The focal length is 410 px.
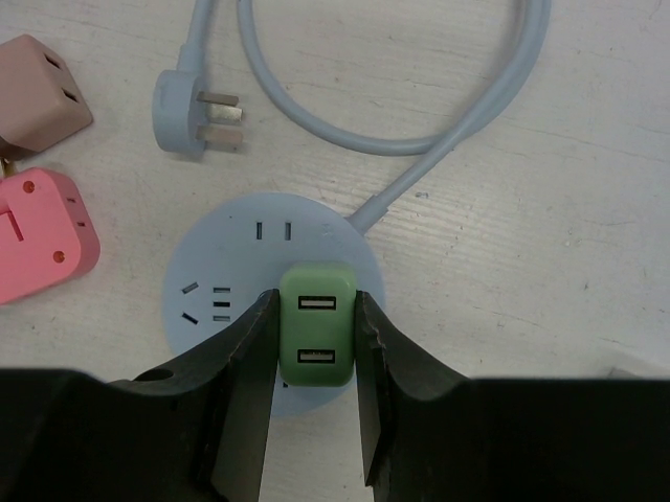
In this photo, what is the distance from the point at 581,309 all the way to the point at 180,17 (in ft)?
0.83

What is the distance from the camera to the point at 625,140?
8.07 inches

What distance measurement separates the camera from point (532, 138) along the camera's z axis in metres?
0.20

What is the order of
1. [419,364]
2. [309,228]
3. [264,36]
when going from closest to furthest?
[419,364], [309,228], [264,36]

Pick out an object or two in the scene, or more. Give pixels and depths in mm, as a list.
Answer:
- green plug (315, 334): 138 mm
- round blue socket (224, 261): 181 mm

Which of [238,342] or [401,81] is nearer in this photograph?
[238,342]

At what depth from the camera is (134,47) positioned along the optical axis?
205mm

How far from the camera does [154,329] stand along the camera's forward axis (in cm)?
21.2

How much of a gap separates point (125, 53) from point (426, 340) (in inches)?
8.33

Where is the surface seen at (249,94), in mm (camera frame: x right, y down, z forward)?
(-43, -82, 206)

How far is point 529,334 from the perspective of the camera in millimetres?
210

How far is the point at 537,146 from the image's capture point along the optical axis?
0.20 metres

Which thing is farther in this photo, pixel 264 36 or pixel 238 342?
pixel 264 36

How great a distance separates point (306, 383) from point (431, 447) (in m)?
0.10

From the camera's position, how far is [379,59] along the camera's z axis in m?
0.20

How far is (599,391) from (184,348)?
180 mm

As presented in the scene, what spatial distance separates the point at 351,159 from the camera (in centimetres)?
20.6

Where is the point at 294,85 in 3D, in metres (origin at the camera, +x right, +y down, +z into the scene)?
(-0.020, -0.086, 0.205)
